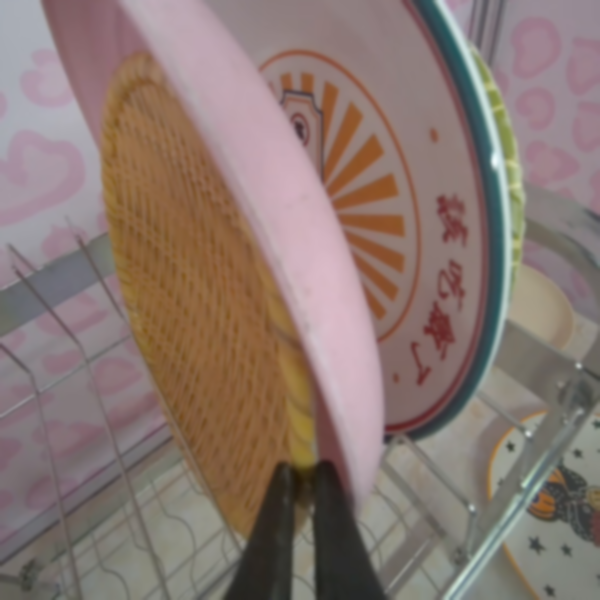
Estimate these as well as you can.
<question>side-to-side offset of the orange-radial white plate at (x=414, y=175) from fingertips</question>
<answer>3.4 cm to the right.</answer>
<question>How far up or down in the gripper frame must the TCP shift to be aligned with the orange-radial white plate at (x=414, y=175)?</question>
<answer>6.5 cm up.</answer>
